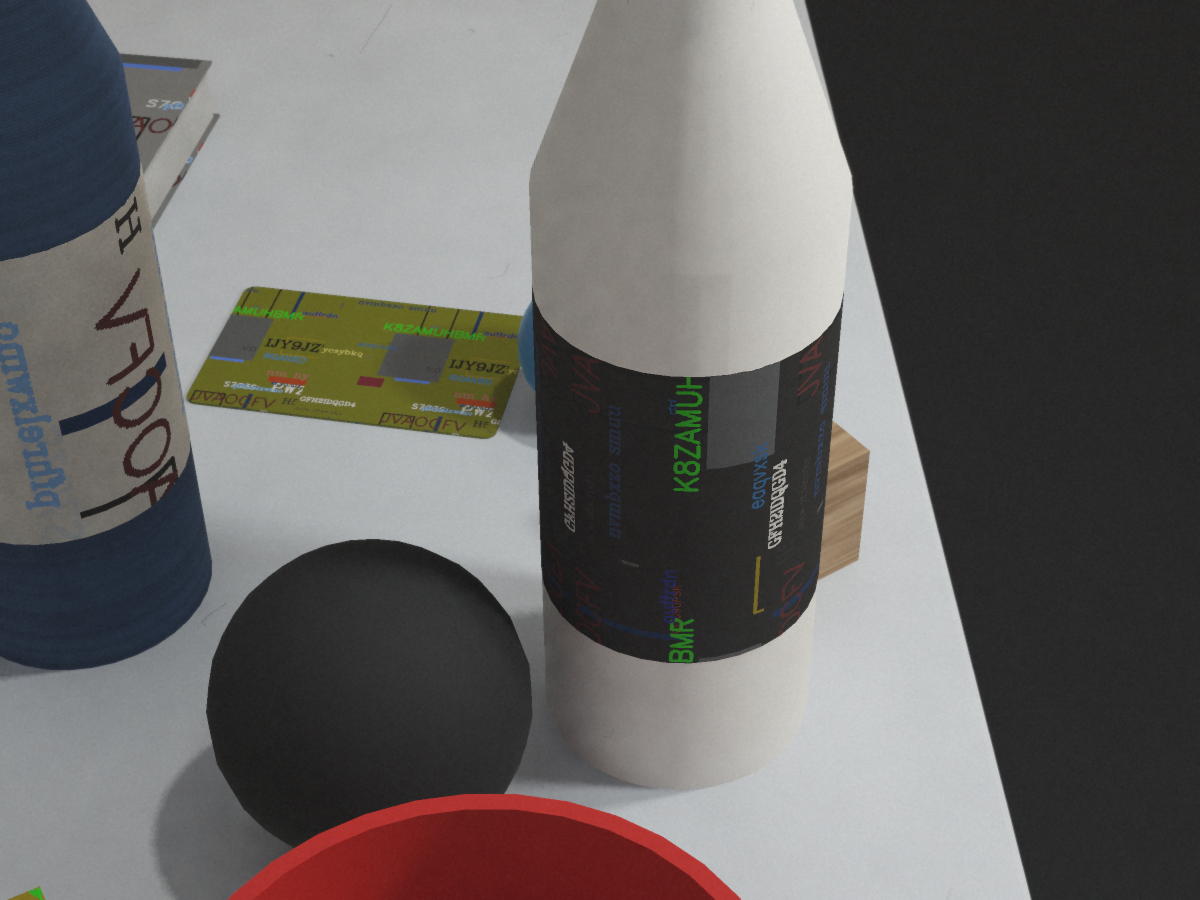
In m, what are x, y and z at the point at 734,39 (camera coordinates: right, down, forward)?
(0.023, -0.069, 0.339)

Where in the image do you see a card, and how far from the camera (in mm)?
[363,362], 557 mm

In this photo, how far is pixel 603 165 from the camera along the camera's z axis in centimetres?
35.1

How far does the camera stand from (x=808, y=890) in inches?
16.57

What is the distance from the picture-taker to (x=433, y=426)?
53.5 centimetres

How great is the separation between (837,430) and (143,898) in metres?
0.190

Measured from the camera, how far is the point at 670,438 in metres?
0.377

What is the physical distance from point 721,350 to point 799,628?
0.088 meters

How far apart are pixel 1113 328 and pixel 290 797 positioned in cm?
151.3

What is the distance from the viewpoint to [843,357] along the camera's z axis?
558 mm

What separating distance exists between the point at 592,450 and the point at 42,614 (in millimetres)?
149

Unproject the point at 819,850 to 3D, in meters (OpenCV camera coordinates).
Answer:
(0.047, 0.085, 0.429)

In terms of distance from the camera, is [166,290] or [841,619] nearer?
[841,619]

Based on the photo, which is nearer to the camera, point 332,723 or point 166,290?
point 332,723

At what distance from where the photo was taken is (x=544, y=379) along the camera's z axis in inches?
15.38

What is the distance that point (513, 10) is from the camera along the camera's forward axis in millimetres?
711

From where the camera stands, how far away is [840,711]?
459mm

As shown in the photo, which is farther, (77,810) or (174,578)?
(174,578)
